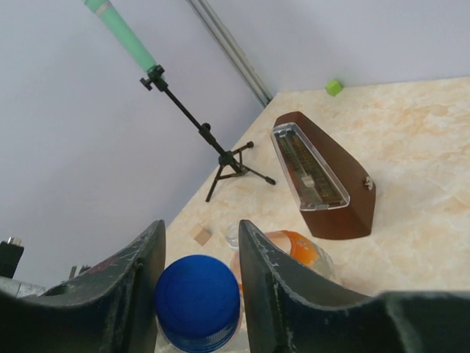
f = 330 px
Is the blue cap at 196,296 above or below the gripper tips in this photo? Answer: The blue cap at 196,296 appears below the gripper tips in the photo.
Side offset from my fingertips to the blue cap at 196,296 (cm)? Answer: Roughly 0.1 centimeters to the left for the blue cap at 196,296.
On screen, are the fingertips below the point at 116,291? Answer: No.
